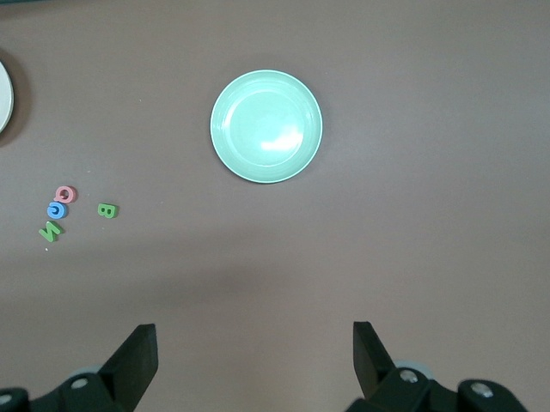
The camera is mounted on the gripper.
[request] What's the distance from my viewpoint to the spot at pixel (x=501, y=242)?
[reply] 24.6 in.
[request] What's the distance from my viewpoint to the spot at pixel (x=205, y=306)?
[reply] 25.0 in.
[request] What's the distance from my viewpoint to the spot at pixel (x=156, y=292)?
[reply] 24.9 in.
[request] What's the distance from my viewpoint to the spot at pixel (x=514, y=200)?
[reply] 24.3 in.
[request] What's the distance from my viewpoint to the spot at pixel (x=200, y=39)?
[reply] 23.6 in.
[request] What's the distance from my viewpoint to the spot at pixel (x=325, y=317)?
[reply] 25.0 in.
